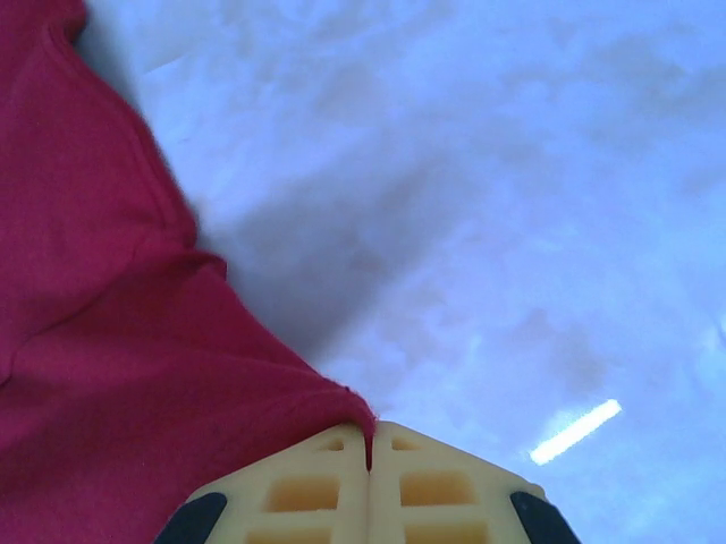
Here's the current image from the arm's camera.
Which of the two, the t-shirt at <103, 341> or the surface at <650, 186>, is further from the camera?
t-shirt at <103, 341>
the surface at <44, 396> further than 30 cm from cam
no
Which is closer to the camera if you compare the surface at <317, 28> and the surface at <692, 235>?
surface at <692, 235>
Distance of the surface at <191, 261> from the lens? Report lengths in centimeters. Digits only.
19.6
How far does the surface at <246, 372> lie from the point of view of this shot? Report lengths in centimeters. Digits only.
18.0
